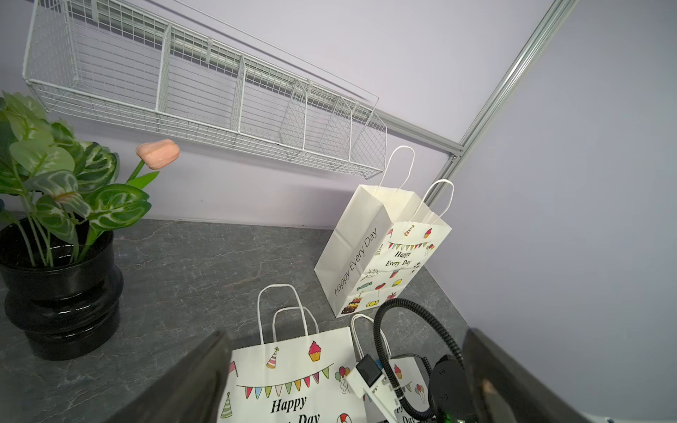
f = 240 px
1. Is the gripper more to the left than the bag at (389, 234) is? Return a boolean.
True
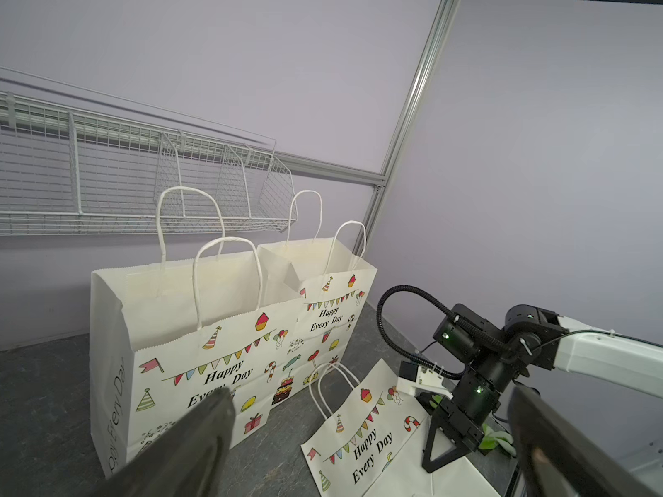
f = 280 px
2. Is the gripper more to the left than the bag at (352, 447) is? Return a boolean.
False
